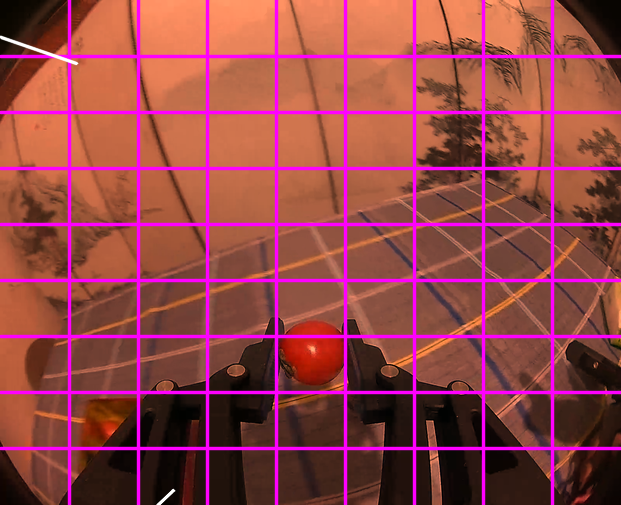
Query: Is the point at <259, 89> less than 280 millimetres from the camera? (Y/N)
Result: N
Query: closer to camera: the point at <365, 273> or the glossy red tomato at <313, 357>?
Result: In this photo, of the point at <365, 273> and the glossy red tomato at <313, 357>, the one closer to the camera is the glossy red tomato at <313, 357>.
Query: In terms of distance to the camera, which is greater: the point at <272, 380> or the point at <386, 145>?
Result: Of the two, the point at <272, 380> and the point at <386, 145>, the farther is the point at <386, 145>.
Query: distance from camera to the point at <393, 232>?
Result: Seen from the camera, the point at <393, 232> lies at a depth of 404 millimetres.
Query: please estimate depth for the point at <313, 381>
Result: The point at <313, 381> has a depth from the camera of 100 millimetres.
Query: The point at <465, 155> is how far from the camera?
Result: Seen from the camera, the point at <465, 155> lies at a depth of 678 millimetres.
